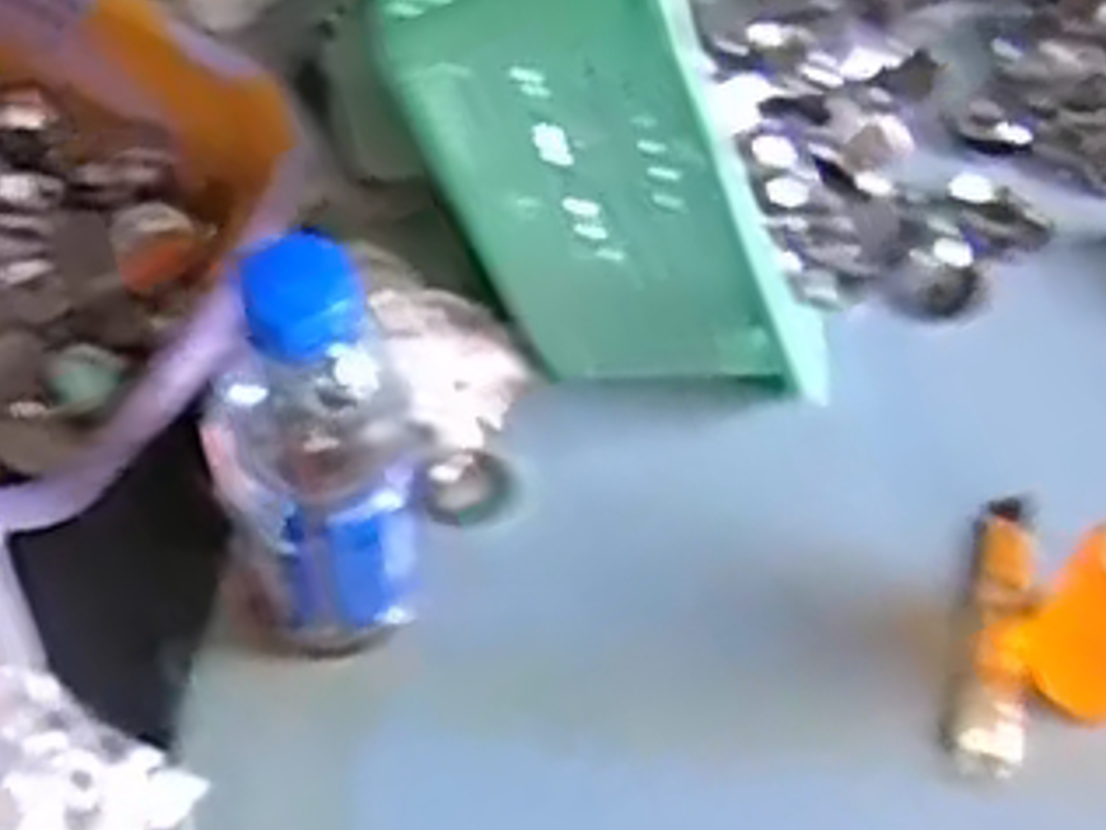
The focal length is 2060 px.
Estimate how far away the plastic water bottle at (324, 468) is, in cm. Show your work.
Edge pixels: (245, 256), (391, 634)
Physical size ≈ 15.1 cm
Size in pixels = √((391 − 245)² + (634 − 256)²) = 405 px
Distance from the camera = focal length × physical size / size in pixels = 2060 × 15.1 / 405 = 76.8 cm
